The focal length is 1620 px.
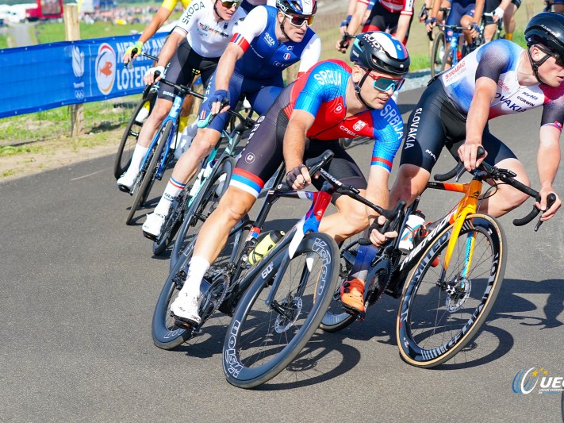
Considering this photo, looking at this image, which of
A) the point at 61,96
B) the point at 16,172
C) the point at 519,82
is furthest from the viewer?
the point at 61,96

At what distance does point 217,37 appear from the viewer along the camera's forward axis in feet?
55.7

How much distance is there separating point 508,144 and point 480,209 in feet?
36.6

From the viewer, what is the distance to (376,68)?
9.54 meters

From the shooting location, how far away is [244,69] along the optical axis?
49.7 feet

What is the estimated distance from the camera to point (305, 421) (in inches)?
335

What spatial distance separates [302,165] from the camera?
8750 millimetres

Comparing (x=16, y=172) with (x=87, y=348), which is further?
(x=16, y=172)

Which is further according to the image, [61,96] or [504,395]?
[61,96]

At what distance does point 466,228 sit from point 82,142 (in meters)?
16.3

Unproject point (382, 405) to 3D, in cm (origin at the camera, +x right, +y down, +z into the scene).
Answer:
(55, 106, 889)

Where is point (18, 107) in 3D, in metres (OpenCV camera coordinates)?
(-3.93, -1.55, 24.26)

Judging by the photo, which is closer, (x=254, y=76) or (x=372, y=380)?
(x=372, y=380)

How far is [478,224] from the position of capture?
9.64 m

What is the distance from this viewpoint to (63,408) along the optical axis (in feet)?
29.0

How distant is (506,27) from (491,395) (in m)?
24.3

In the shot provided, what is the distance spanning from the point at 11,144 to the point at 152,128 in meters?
8.84

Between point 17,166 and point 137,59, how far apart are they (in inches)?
272

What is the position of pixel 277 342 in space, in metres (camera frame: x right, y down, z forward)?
(-0.03, 0.79, 9.80)

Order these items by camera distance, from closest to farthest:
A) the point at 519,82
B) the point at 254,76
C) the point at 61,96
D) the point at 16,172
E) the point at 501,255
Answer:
the point at 501,255
the point at 519,82
the point at 254,76
the point at 16,172
the point at 61,96

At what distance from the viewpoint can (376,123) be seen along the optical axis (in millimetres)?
10335

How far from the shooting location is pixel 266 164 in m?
10.4

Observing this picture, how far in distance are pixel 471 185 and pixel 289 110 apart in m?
1.29
